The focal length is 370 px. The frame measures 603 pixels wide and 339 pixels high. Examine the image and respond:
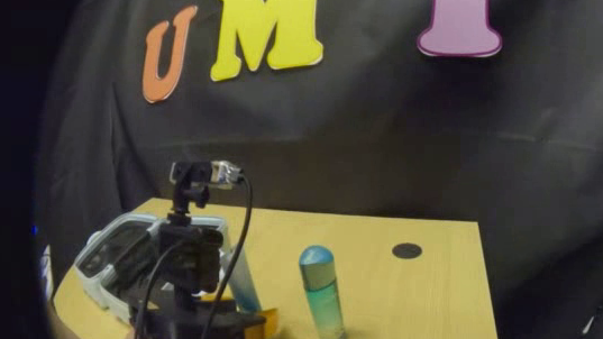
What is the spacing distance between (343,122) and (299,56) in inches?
7.99

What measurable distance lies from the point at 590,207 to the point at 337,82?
656mm

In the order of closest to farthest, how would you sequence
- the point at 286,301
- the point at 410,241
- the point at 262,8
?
1. the point at 286,301
2. the point at 410,241
3. the point at 262,8

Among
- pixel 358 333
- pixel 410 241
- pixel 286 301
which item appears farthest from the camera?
pixel 410 241

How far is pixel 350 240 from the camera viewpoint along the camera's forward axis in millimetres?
708

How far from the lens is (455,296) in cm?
47.0

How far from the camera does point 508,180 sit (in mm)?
655

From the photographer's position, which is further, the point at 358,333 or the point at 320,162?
the point at 320,162

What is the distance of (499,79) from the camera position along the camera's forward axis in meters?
0.607

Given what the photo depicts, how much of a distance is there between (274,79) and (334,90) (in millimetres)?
158

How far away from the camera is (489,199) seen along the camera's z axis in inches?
26.97

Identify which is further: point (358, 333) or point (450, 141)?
point (450, 141)

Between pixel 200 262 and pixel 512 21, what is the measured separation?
69.7 cm

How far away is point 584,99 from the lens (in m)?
0.547

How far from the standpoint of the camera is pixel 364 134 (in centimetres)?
75.5

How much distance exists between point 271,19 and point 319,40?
0.150 metres

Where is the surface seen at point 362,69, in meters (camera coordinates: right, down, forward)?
(0.111, -0.237, 0.713)

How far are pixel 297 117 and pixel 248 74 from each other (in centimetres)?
18.5

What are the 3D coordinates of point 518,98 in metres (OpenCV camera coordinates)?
(0.418, -0.176, 0.602)

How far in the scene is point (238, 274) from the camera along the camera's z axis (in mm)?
448

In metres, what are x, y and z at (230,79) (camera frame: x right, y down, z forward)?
(-0.201, -0.254, 0.879)

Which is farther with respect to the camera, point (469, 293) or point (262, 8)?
point (262, 8)

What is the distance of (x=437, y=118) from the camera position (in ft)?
2.235
